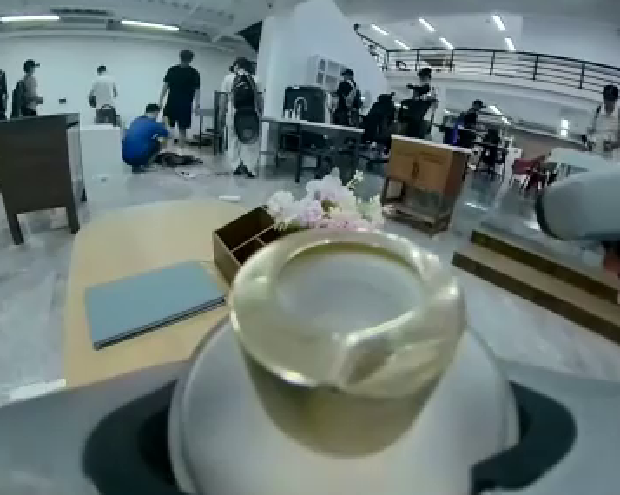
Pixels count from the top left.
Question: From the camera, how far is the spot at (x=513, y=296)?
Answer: 133.2 centimetres.

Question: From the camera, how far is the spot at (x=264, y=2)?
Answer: 294.3 centimetres.

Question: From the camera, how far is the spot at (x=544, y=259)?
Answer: 138.8 centimetres.

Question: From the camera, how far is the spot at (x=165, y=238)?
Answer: 60.9 centimetres.

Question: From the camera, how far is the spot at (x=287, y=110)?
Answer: 346.5 centimetres.

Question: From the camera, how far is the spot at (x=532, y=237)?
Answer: 168.7 centimetres.

